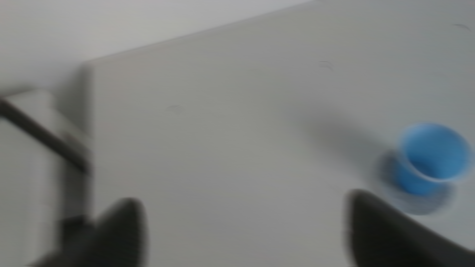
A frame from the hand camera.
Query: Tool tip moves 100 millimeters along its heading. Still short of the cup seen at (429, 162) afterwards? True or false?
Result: True.
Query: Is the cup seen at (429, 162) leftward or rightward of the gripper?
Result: right
